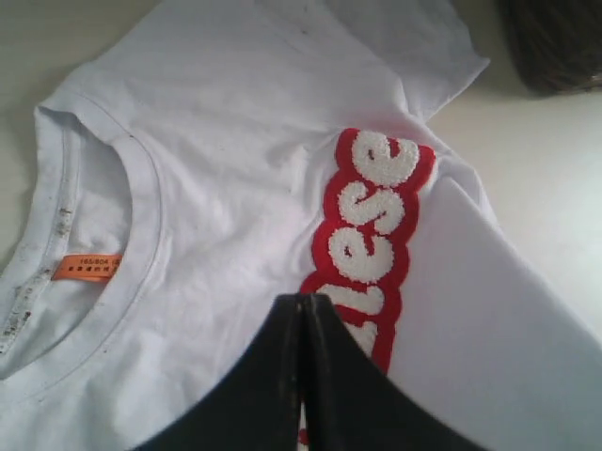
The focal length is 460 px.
1. Is the T-shirt at x=245, y=149 positioned on the right or on the left of the orange neck tag at x=85, y=267, as seen in the image? Format: JSON
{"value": "right"}
2. Image-space vertical direction of the T-shirt at x=245, y=149 relative to the orange neck tag at x=85, y=267: up or down? Format: JSON
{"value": "up"}
